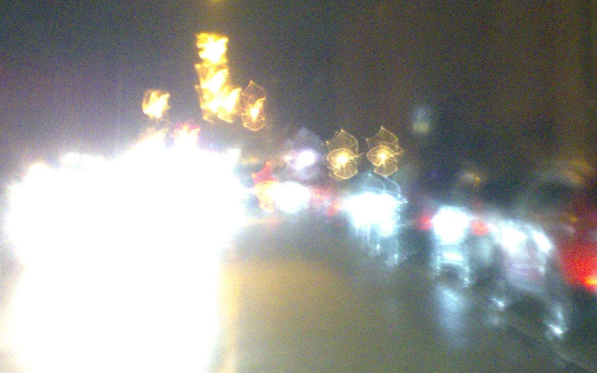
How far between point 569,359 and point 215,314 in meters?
4.33

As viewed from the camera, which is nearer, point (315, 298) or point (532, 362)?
point (532, 362)

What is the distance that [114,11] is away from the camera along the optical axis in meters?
48.2

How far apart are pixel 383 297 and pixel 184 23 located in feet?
111

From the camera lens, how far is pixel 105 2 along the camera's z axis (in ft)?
158

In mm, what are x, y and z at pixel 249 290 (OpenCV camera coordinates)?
(-632, 1329, 18183)

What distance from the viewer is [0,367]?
10.9m

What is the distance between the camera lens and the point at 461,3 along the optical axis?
3120 inches

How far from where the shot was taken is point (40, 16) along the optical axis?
172 feet

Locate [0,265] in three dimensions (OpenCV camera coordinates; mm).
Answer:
(-2398, 637, 11353)

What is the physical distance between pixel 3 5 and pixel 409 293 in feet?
121

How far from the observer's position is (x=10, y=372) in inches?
425

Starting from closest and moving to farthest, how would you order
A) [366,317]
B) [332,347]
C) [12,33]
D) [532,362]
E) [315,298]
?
[532,362] → [332,347] → [366,317] → [315,298] → [12,33]

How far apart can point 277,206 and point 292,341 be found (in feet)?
132

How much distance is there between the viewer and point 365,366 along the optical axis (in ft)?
36.8

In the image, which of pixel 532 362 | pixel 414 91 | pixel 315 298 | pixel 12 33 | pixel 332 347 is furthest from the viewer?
pixel 12 33

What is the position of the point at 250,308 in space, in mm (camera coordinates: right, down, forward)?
(-544, 1378, 16046)

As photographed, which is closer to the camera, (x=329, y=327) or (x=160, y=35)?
(x=329, y=327)

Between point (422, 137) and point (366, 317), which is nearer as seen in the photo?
point (366, 317)

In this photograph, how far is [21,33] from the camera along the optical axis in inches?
2058

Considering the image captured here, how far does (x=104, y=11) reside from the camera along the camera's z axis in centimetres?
4820

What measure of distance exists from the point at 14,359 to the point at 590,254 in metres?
5.10

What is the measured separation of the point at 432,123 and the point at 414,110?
0.62 m
